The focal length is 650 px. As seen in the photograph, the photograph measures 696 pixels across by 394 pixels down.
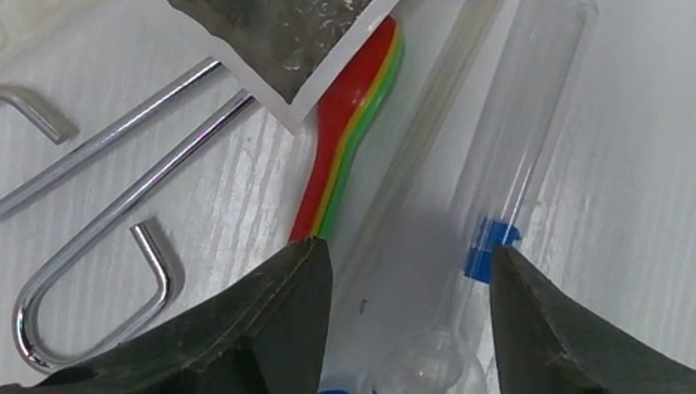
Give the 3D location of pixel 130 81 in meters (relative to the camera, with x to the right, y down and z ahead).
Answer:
(-0.059, -0.032, 0.184)

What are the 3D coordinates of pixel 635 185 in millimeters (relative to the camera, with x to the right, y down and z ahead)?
(84, -3, 180)

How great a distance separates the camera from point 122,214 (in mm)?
186

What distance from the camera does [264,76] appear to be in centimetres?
16.2

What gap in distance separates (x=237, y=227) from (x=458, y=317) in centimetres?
6.7

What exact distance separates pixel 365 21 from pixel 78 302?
0.363ft

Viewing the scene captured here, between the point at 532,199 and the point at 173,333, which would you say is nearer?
the point at 173,333

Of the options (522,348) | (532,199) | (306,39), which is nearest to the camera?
(522,348)

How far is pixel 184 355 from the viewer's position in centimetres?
8.5

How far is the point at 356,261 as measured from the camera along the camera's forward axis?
0.185 metres

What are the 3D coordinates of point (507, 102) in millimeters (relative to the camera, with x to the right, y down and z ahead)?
(45, -27, 179)

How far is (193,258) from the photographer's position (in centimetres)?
18.6

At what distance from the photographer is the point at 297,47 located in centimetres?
16.1

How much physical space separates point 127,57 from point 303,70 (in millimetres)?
55

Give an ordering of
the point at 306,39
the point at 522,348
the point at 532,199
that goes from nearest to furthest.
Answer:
the point at 522,348
the point at 306,39
the point at 532,199

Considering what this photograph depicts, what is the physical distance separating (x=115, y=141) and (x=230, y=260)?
1.77 inches

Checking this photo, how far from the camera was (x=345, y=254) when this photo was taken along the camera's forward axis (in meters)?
0.185

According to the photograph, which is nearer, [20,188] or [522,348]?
[522,348]

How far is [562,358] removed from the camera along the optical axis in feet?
0.257

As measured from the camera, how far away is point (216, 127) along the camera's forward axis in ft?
0.586

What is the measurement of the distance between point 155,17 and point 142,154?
0.123 ft

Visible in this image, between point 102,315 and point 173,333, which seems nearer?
point 173,333
